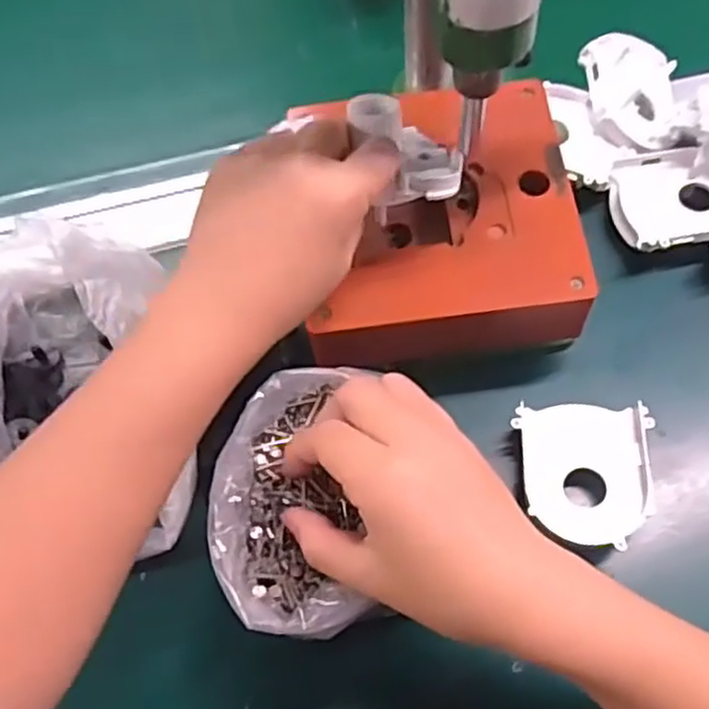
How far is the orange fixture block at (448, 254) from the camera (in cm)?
41.6
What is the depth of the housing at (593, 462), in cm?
39.8
